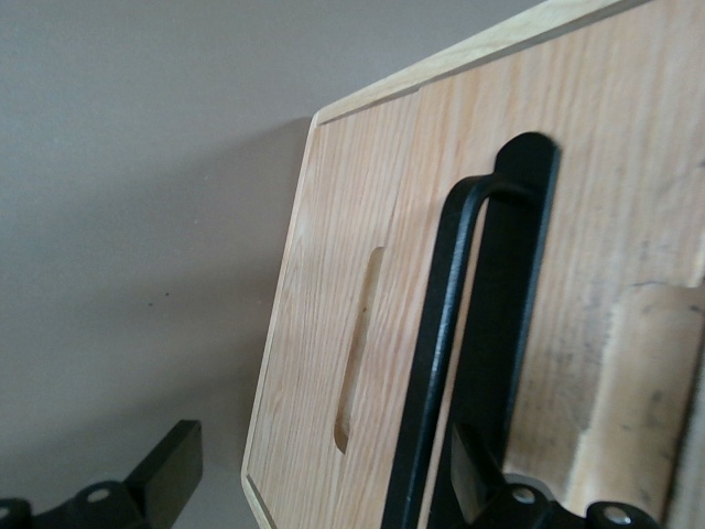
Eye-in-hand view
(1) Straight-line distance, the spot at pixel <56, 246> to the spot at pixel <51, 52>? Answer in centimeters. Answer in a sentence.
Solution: The real-world distance between the spot at pixel <56, 246> and the spot at pixel <51, 52> is approximately 12.8 cm.
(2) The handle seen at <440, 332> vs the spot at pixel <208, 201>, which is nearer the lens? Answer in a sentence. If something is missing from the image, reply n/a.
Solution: Looking at the handle seen at <440, 332> and the spot at pixel <208, 201>, what sits nearer the lens is the handle seen at <440, 332>.
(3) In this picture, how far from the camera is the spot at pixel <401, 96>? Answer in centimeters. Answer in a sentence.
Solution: The distance from the camera to the spot at pixel <401, 96> comes out to 24.9 cm.
